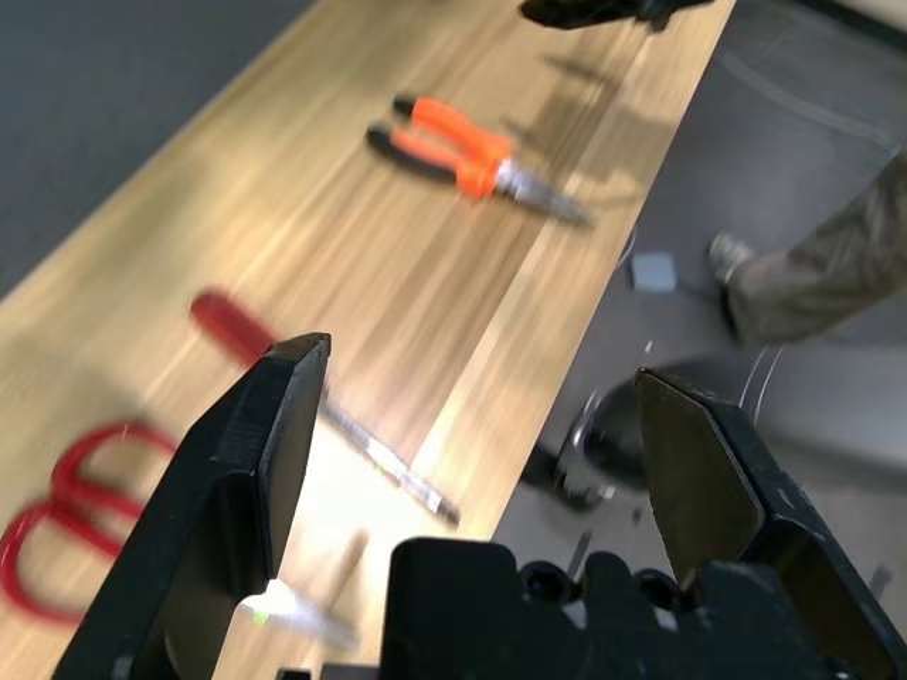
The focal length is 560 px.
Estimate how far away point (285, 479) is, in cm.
9.3
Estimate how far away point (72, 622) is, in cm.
24.5
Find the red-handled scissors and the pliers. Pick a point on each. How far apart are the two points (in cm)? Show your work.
Red-handled scissors: at (77, 495), depth ~ 26.1 cm
Pliers: at (479, 166), depth ~ 35.4 cm
Difference across the image ~ 26.8 cm
Depth difference = 35.4 - 26.1 = 9.3 cm
Total distance = sqrt(difference across the image**2 + depth difference**2) = sqrt(26.8**2 + 9.3**2) = 28.4 cm
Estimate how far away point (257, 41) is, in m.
0.397
